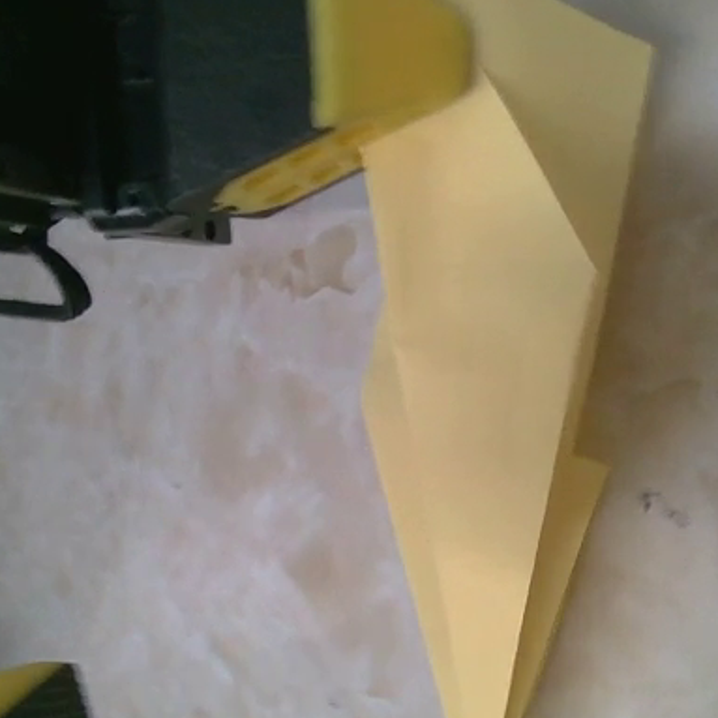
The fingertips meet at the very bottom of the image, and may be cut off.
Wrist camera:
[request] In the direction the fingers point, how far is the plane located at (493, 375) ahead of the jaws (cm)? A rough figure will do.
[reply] 8 centimetres
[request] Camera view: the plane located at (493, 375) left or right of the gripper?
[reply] right
